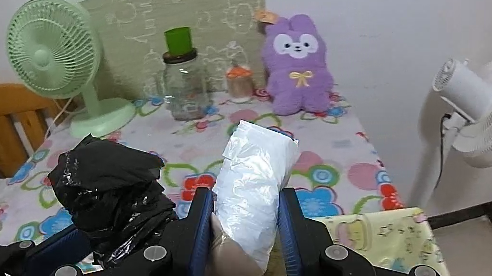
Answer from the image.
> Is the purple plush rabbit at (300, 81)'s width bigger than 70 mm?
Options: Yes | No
Yes
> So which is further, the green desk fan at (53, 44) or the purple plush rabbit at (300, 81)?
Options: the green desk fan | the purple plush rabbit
the purple plush rabbit
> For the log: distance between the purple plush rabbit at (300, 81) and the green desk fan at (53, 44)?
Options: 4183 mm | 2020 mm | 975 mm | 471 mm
471 mm
